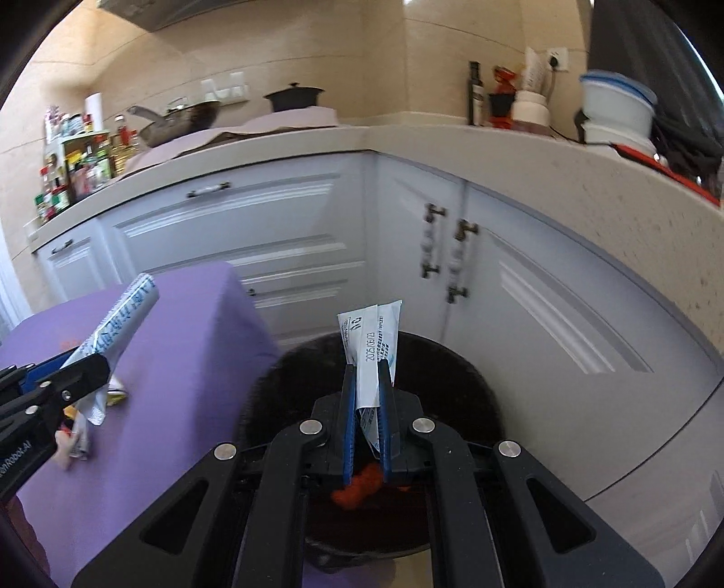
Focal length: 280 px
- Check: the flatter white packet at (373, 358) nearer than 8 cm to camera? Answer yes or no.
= no
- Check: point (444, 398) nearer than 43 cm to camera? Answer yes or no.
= yes
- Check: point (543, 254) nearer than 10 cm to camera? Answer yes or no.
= no
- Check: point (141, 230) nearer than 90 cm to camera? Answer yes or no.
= yes
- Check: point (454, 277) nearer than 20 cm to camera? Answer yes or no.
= no
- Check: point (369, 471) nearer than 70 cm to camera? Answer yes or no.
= yes
